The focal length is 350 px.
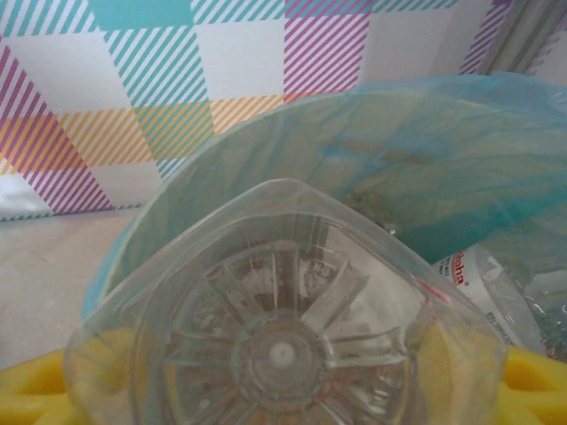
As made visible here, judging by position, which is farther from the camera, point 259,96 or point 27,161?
point 27,161

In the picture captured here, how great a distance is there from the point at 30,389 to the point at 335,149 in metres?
0.190

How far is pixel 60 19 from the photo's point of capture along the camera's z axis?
0.310 metres

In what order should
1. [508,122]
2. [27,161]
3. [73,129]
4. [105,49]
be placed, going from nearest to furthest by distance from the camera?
1. [508,122]
2. [105,49]
3. [73,129]
4. [27,161]

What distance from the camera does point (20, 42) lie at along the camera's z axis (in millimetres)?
322

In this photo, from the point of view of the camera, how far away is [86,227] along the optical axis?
0.499 meters

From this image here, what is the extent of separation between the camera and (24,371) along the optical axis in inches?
2.63

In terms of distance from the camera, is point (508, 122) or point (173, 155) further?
point (173, 155)

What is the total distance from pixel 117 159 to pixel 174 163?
0.073 metres

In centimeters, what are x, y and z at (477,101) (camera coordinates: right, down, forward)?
(10.4, -5.9, 18.1)

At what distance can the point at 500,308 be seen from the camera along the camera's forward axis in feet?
0.545

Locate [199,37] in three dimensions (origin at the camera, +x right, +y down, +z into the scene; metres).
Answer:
(-0.078, -0.174, 0.341)

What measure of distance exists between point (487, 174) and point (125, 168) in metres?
0.429

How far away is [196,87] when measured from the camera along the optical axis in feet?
1.266

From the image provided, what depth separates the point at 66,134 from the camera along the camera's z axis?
1.354 feet

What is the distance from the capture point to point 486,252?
7.50 inches

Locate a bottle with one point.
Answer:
(283, 345)

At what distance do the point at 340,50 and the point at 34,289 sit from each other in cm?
47.6
